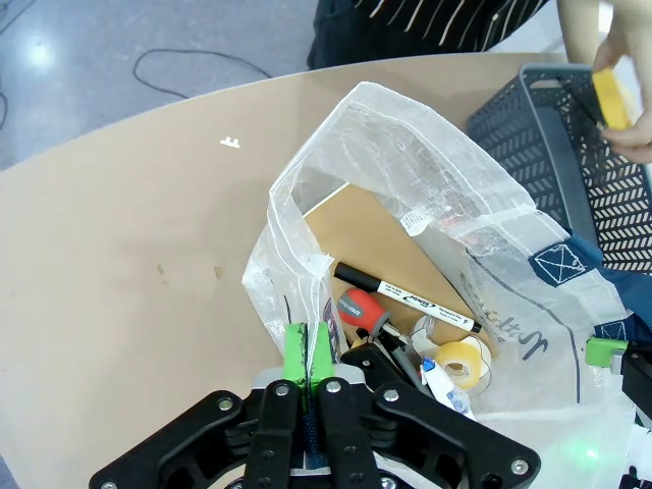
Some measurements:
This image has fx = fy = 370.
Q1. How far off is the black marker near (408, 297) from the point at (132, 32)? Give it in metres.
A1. It's about 1.563 m.

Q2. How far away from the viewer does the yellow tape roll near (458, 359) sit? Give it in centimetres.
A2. 29.1 cm from the camera.

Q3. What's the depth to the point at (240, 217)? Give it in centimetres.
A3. It's roughly 36.9 cm from the lens.

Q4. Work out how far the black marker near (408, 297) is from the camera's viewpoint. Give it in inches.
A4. The black marker near (408, 297) sits about 10.7 in away.

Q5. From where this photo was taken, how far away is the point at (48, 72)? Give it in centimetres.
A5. About 110.5 cm.

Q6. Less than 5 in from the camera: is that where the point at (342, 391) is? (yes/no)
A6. Yes.

